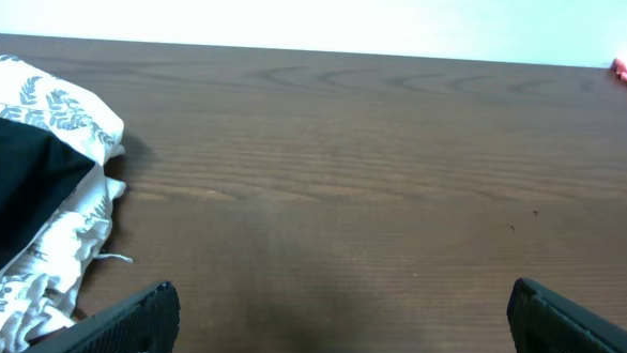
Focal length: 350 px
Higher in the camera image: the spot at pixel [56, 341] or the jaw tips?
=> the jaw tips
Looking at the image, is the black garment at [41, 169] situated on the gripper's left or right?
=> left
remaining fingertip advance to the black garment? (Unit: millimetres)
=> 121
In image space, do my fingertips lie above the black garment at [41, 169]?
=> no
